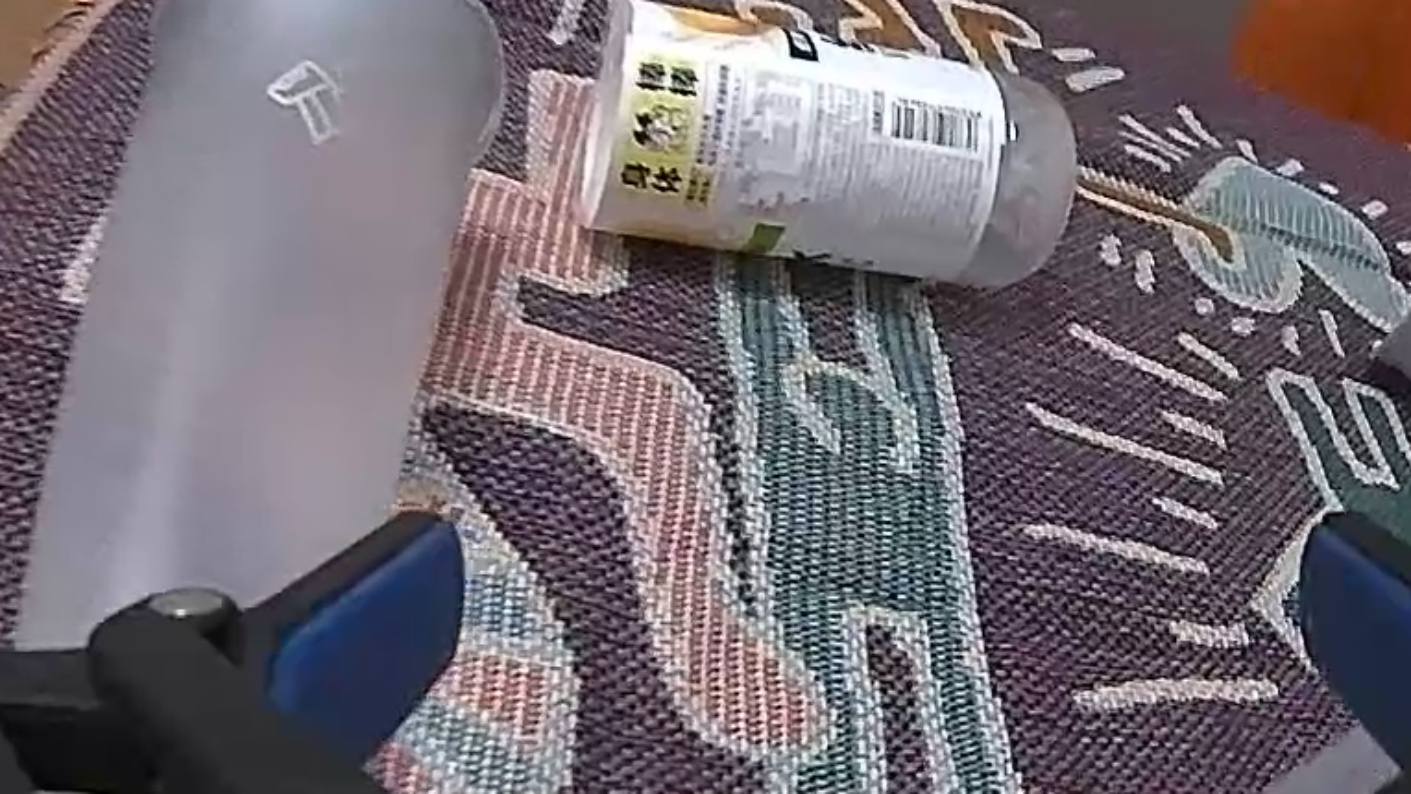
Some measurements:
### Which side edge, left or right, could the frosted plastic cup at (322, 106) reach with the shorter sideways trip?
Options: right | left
left

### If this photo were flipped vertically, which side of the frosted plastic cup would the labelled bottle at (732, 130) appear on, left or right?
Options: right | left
right

